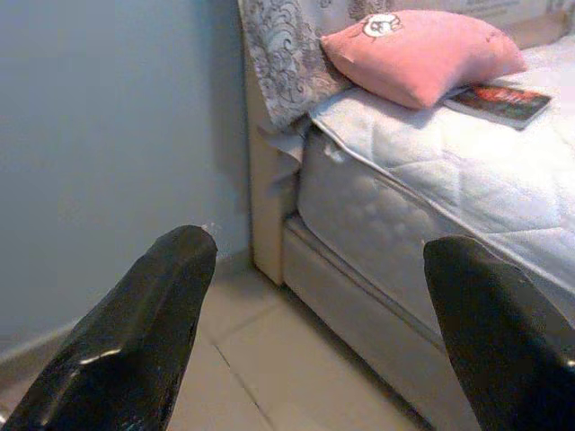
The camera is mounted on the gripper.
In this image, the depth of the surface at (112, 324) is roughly 6.1 cm.
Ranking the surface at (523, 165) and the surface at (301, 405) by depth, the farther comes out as the surface at (301, 405).
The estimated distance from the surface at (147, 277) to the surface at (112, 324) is 1.3 cm.
